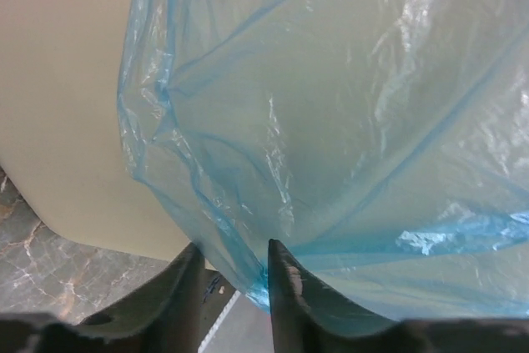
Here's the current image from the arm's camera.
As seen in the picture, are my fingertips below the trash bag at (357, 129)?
yes
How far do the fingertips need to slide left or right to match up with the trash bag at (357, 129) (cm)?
right 5.2 cm
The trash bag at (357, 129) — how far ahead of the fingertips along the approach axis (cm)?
4.0 cm
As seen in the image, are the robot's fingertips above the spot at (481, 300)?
yes
